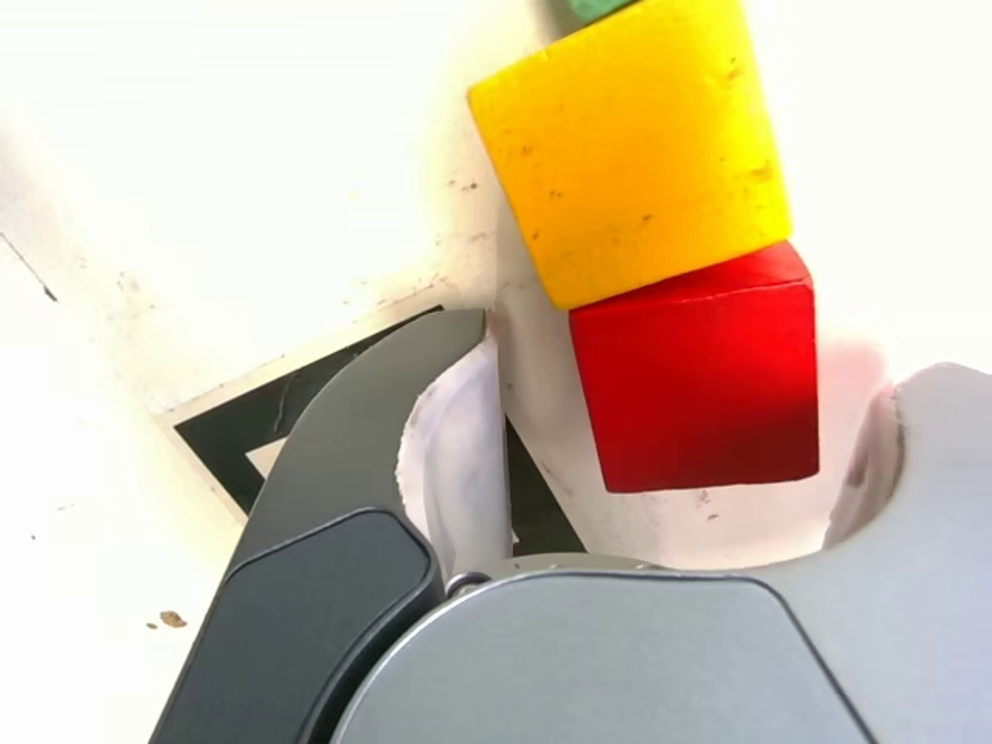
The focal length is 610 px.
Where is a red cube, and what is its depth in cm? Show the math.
Location: (699, 374)
Endpoints: (588, 406), (816, 355)
Span in pixels = sqrt((816 - 588)**2 + (406 - 355)**2) = 234 px
Actual span ~ 3.9 cm
Distance from the camera = focal length * actual span / span in pixels = 610 * 3.9 / 234 = 10.2 cm
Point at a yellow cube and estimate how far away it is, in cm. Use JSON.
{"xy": [636, 140], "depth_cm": 9.0}
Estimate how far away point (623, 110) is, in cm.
8.8
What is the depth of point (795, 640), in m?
0.053
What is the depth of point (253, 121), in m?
0.141
